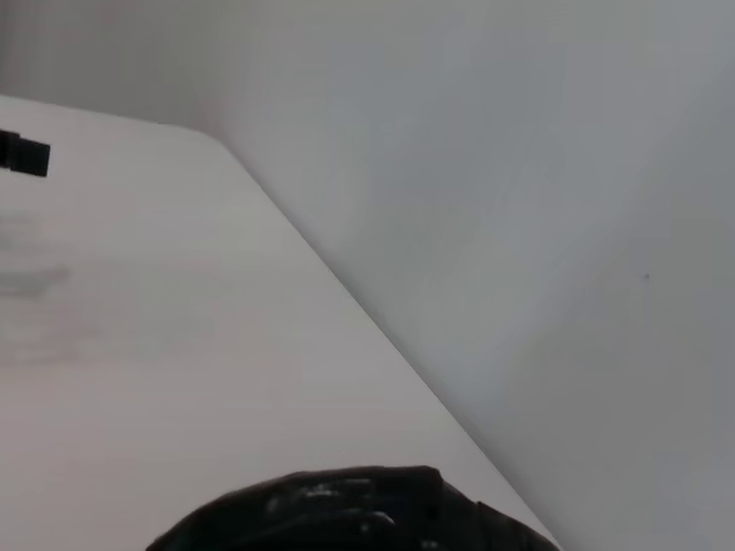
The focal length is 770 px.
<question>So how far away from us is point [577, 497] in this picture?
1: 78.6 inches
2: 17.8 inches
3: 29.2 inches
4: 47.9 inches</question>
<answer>2</answer>
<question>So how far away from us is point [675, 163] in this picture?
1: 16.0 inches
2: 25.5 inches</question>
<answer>1</answer>
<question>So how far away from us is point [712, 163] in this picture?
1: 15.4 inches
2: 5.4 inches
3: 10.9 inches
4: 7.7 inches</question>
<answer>1</answer>
